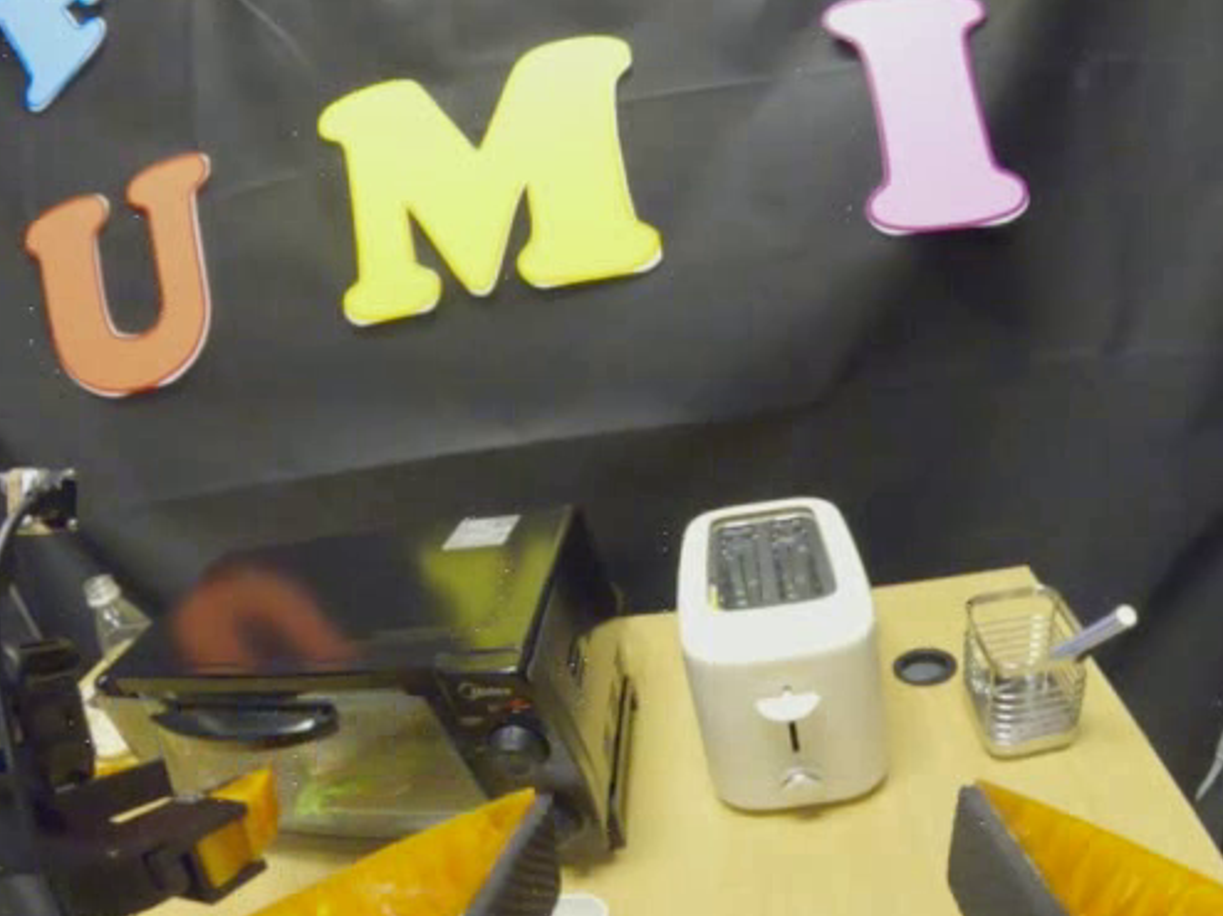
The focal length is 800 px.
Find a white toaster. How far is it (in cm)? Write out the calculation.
Location: (773, 580)
Edges: (690, 669), (874, 641)
Size in pixels = √((874 − 690)² + (669 − 641)²) = 186 px
Real size ≈ 11.1 cm
Distance = focal length × real size / size in pixels = 800 × 11.1 / 186 = 47.7 cm
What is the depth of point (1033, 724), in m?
0.501
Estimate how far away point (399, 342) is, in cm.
79.2
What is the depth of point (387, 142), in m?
0.722
